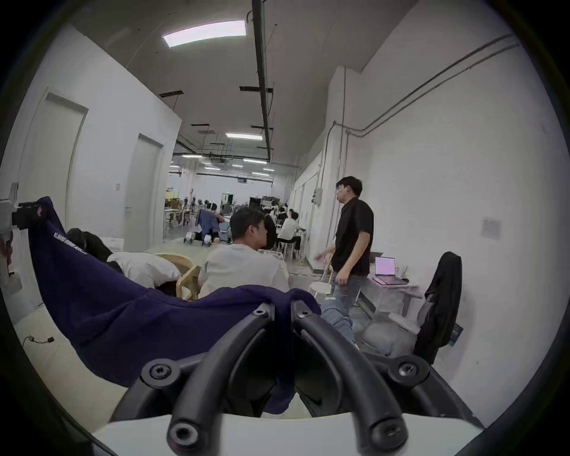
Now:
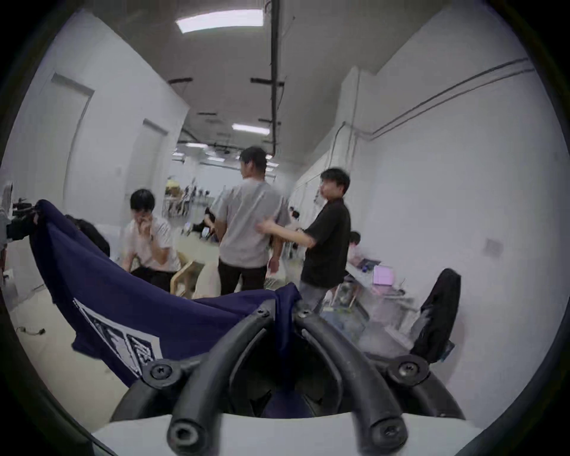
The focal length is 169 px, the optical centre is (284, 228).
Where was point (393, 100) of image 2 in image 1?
[380, 95]
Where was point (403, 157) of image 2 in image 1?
[394, 150]
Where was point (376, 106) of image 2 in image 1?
[364, 103]
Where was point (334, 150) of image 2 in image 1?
[327, 150]
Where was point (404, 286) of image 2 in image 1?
[407, 274]
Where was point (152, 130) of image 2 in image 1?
[148, 144]
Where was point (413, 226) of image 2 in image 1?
[410, 216]
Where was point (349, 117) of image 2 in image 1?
[339, 116]
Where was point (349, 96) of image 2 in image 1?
[338, 95]
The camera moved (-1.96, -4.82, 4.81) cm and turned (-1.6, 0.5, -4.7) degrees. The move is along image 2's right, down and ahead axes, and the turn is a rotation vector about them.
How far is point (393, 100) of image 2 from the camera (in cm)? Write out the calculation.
Same point in image 1: (380, 95)
Lens distortion: too large to triangulate
Depth by eye ≈ 196.1 cm
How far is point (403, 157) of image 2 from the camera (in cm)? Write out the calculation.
Same point in image 1: (394, 150)
Lens distortion: too large to triangulate
Depth by eye ≈ 183.2 cm
